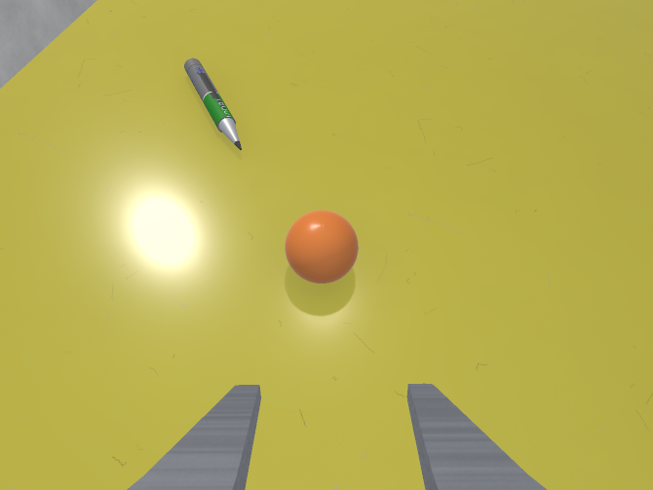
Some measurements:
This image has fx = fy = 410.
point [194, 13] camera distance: 39 centimeters
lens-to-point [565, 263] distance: 24 centimeters
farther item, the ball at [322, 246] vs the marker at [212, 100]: The marker
